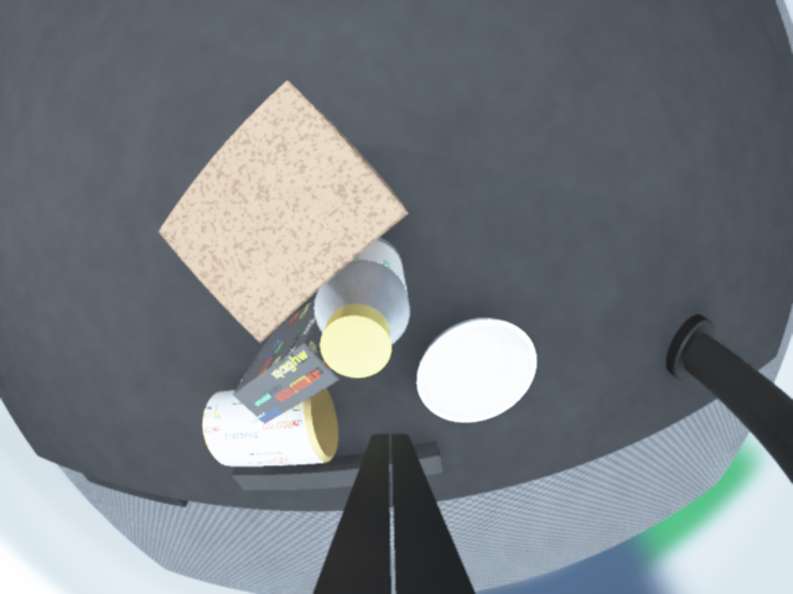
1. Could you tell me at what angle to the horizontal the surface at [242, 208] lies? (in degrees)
0
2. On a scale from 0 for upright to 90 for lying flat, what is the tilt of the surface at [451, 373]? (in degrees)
89
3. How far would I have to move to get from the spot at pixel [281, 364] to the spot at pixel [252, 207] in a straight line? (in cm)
11.3
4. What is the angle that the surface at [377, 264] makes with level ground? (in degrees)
89
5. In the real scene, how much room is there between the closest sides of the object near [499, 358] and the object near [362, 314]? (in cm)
4.6
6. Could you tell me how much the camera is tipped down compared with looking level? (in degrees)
69
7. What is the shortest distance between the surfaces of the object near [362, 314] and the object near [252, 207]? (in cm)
0.7
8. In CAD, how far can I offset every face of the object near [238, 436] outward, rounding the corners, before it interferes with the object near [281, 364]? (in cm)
1.4
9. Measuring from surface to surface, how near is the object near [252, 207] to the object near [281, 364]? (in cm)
3.5
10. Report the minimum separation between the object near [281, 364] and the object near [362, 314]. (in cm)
0.8
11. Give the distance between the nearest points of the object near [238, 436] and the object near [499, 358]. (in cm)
8.3
